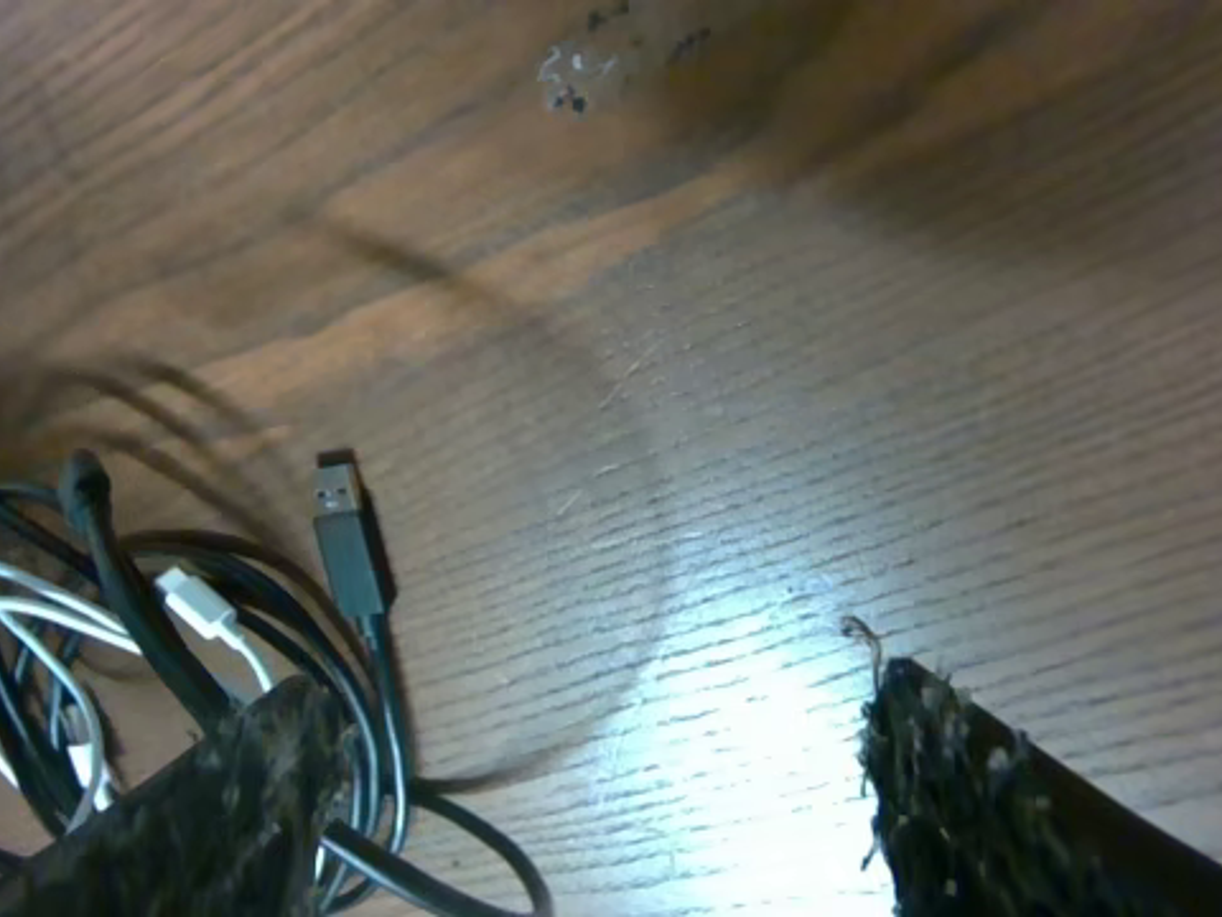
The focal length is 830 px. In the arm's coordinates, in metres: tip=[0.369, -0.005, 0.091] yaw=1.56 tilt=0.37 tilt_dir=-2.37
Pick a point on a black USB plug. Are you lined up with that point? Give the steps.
Black USB plug: at (347, 523)
Spot straight below the gripper: (697, 534)
Gap right in the picture: about -0.090 m
Gap up in the picture: about -0.003 m
Picture right, in the arm's axes = (cos(yaw), sin(yaw)) = (cos(1.56), sin(1.56)) = (0.011, 1.000)
Picture up, in the arm's axes = (-sin(yaw), cos(yaw)) = (-1.000, 0.011)
Move = gap right * picture right + gap up * picture up = -0.090 * (0.011, 1.000) + (-0.003) * (-1.000, 0.011) = (0.002, -0.090) m
New position = tip + move = (0.369, -0.005) + (0.002, -0.090) = (0.371, -0.095) m
Distance to move = sqrt(0.002^2 + (-0.090)^2) = 0.090 m
Lined up (within 0.02 m)? 0.090 >= 0.02, so no
